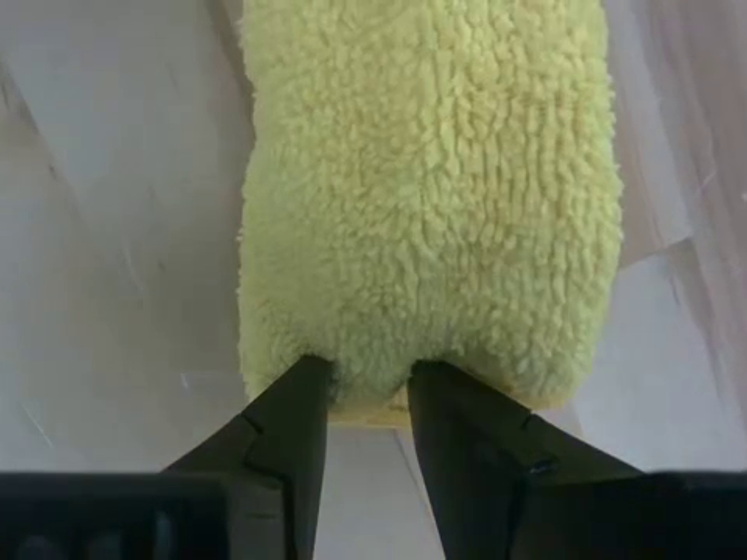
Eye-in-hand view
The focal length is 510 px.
In image space, the end effector points at the yellow towel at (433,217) after moving up.
With respect to the gripper tips, the lateral displacement of the yellow towel is 10 mm right.
